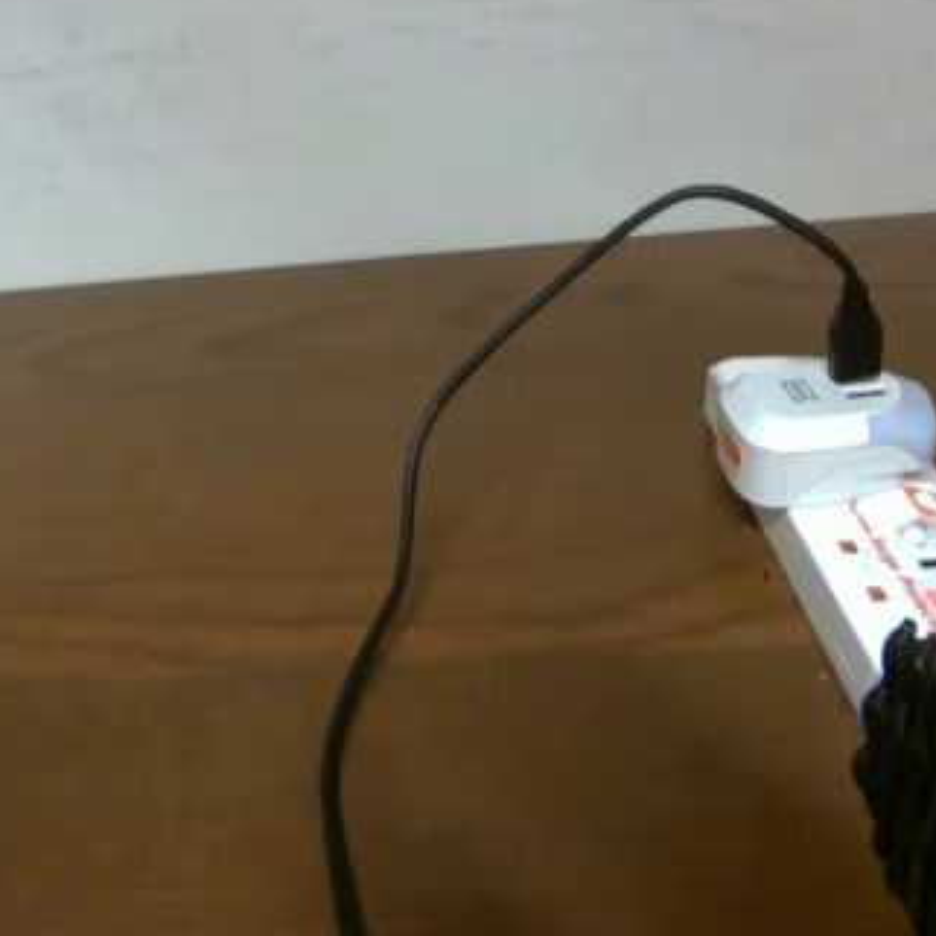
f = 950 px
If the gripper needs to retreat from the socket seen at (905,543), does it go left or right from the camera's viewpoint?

left

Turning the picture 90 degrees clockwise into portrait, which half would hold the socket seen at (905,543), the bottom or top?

bottom

